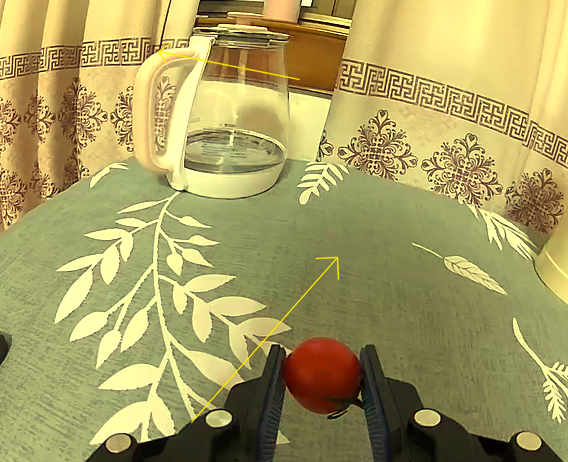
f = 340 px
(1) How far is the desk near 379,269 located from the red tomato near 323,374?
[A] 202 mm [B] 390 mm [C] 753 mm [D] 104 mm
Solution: [A]
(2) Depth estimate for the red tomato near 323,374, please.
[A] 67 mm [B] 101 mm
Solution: [B]
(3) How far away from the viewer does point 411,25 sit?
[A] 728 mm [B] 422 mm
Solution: [B]
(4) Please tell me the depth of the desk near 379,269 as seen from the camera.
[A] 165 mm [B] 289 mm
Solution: [B]
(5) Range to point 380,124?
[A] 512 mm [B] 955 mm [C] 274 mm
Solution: [A]
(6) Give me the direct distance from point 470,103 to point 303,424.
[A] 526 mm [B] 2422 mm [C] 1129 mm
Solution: [A]
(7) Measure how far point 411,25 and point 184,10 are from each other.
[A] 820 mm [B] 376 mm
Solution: [B]
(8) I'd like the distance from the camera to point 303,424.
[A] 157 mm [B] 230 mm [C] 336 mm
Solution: [A]
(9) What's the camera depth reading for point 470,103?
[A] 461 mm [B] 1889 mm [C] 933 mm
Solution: [A]
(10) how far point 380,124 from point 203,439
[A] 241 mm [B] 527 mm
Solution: [B]
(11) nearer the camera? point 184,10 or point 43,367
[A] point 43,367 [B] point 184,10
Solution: [A]
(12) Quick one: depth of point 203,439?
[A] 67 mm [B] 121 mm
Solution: [A]
